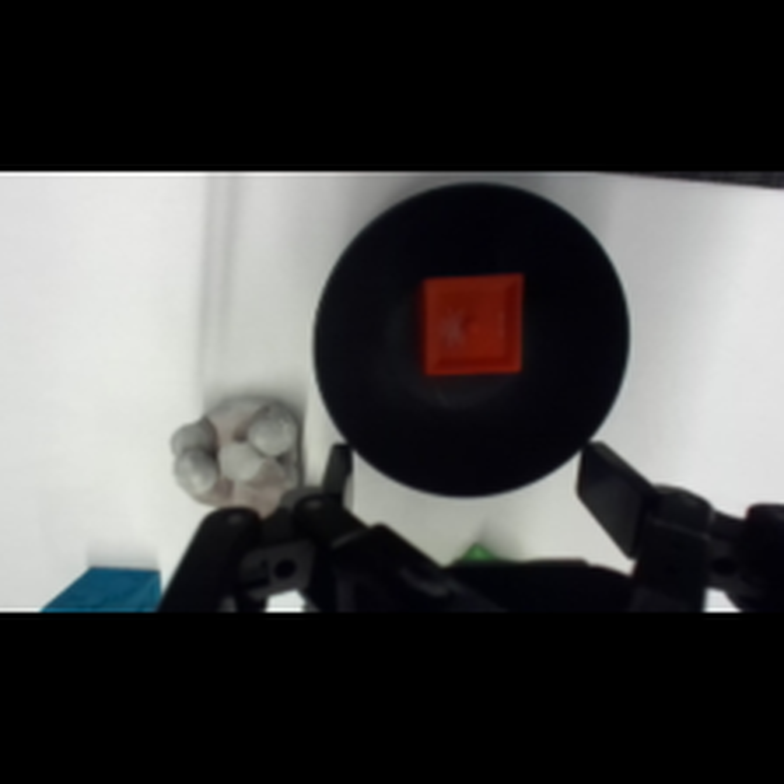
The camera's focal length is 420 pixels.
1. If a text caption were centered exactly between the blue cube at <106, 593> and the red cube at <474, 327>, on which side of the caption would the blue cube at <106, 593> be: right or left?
Left
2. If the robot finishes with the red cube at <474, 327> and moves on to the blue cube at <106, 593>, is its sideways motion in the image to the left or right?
Left
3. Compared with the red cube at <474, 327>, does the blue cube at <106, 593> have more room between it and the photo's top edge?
Yes
